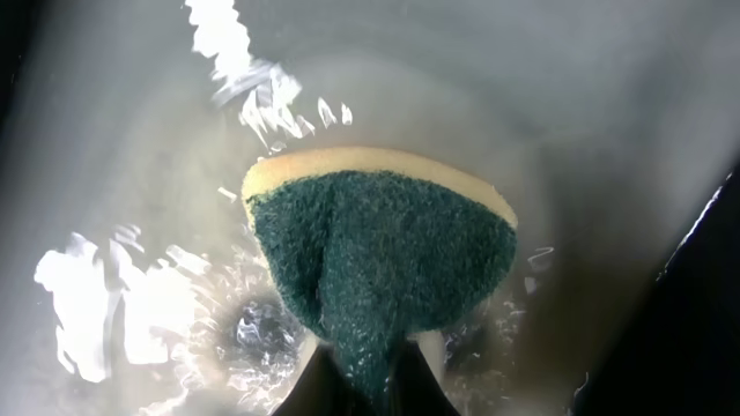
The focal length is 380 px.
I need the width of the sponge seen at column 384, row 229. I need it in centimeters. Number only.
5.9
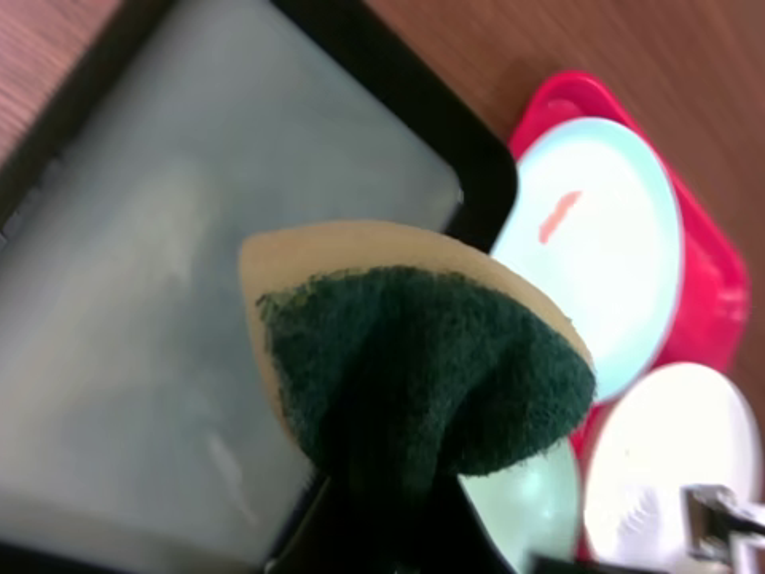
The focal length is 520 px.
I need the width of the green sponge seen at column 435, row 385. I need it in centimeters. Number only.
4.1
